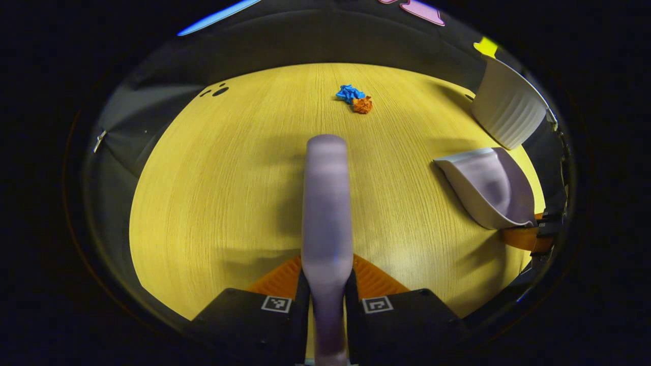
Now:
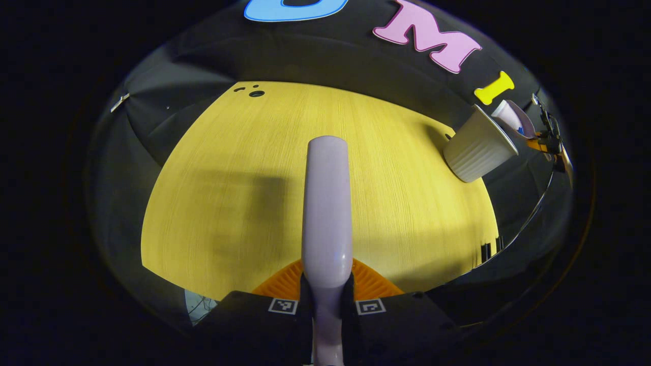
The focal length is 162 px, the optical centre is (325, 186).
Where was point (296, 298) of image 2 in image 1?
on the gripper
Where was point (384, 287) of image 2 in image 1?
on the gripper
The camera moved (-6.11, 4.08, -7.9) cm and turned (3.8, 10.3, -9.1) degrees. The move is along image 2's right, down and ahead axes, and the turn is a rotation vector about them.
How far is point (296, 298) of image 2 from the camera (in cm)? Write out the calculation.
In image 1: it moves with the camera, so can't triangulate
Estimated depth ≈ 7.5 cm
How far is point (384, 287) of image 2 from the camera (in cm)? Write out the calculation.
In image 1: it moves with the camera, so can't triangulate
Estimated depth ≈ 8.2 cm
